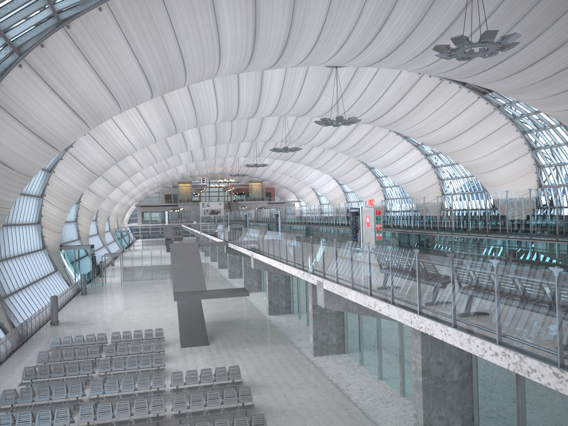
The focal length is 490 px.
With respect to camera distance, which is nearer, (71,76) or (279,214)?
(71,76)

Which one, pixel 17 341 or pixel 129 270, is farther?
pixel 129 270

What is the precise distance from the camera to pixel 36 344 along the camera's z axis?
26664mm

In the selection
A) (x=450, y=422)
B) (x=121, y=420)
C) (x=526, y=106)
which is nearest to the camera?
(x=450, y=422)

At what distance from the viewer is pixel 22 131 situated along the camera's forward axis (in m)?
24.3

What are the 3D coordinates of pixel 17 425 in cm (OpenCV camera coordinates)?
(-826, 658, 1525)

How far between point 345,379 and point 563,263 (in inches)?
438

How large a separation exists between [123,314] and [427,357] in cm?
2568

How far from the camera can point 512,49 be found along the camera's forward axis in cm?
3138

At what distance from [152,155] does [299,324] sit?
3872 cm

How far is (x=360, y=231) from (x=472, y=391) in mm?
7363

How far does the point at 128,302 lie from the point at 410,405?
1080 inches

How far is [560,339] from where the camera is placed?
5134 millimetres

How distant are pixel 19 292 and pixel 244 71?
20776 mm

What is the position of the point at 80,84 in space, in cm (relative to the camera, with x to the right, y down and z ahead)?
(-1005, -637, 2431)

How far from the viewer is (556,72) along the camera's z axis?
33.2 meters

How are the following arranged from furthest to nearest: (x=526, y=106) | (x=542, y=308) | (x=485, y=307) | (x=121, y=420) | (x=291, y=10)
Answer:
(x=526, y=106) > (x=291, y=10) > (x=121, y=420) > (x=485, y=307) > (x=542, y=308)

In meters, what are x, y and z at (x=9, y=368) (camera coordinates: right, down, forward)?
(-12.53, 7.08, 22.47)

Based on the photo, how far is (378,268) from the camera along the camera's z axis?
944cm

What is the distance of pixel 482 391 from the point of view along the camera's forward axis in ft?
44.1

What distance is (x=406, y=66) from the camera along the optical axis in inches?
1390

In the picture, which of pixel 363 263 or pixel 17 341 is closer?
pixel 363 263

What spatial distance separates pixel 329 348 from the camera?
23.3 meters
